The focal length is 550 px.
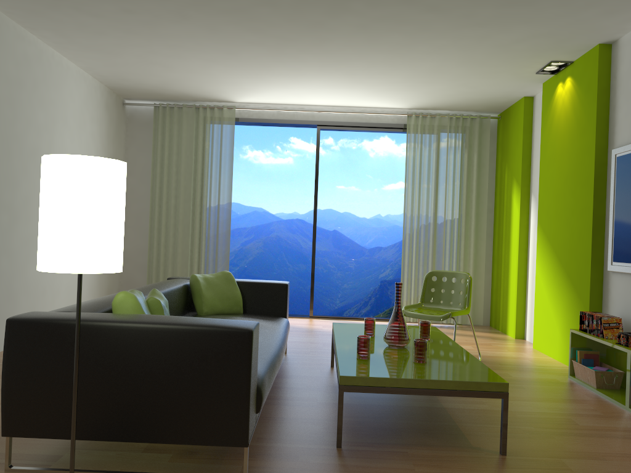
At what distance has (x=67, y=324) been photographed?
2204 millimetres

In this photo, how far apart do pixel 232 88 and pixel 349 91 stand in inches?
51.2

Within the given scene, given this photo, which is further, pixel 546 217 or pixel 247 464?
pixel 546 217

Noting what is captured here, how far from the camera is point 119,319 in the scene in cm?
225

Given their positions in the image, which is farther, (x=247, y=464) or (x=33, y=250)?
(x=33, y=250)

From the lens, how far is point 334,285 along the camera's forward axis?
13.0 m

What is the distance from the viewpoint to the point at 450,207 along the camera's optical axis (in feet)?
21.9

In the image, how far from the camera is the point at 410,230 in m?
6.69

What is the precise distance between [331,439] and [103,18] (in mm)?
3525

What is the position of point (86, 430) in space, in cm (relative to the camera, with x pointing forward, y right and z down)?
(220, -92, 78)

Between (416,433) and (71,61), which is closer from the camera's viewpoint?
(416,433)

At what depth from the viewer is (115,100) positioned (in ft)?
21.3

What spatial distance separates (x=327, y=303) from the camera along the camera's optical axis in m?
13.0

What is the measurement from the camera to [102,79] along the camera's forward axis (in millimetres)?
5909

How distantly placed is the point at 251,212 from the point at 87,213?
36.4 ft

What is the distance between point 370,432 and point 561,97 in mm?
3700

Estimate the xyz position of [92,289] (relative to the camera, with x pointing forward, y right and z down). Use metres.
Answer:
(6.06, -2.47, 0.59)

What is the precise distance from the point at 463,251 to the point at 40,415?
5.38 metres

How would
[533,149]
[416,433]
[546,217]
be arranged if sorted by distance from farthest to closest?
[533,149], [546,217], [416,433]

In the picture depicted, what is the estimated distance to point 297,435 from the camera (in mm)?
2755

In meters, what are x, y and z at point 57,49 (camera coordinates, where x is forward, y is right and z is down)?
(5.00, -2.36, -1.71)

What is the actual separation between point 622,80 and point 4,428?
179 inches

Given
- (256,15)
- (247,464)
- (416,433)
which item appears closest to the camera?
(247,464)
